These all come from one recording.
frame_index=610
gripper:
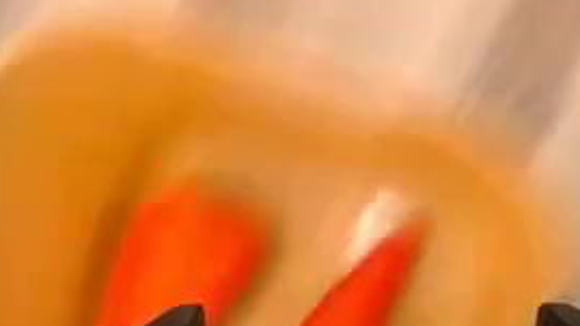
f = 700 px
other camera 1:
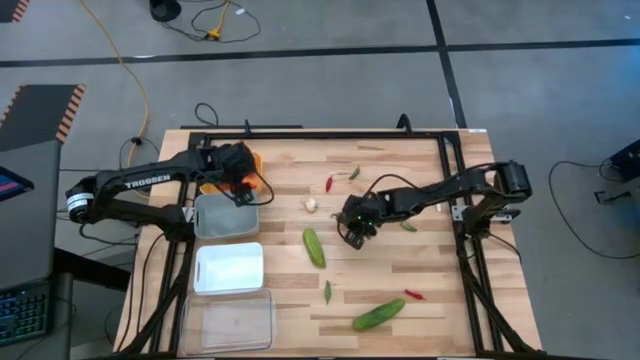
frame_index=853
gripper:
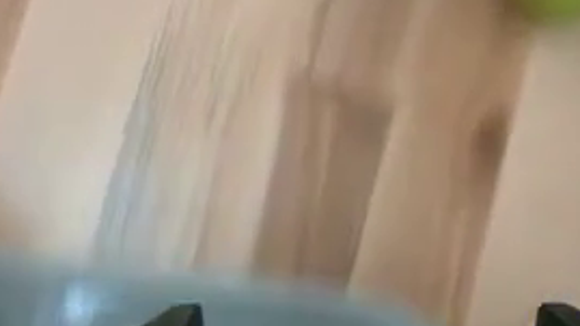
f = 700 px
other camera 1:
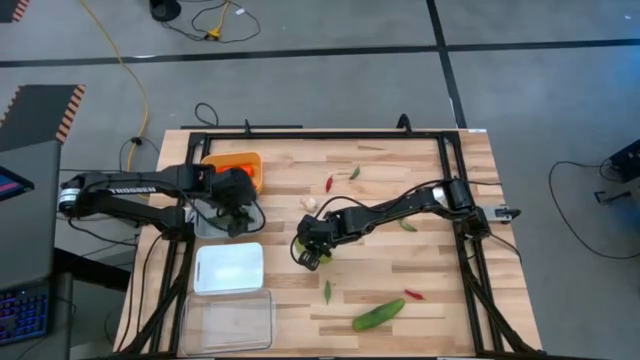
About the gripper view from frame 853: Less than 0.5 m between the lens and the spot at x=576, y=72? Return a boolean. true
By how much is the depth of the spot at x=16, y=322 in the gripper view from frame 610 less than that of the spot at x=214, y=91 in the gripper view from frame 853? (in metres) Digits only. 0.045
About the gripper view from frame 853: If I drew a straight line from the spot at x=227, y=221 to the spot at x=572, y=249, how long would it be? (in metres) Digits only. 0.126
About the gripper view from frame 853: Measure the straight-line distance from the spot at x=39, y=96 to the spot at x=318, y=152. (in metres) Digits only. 0.097
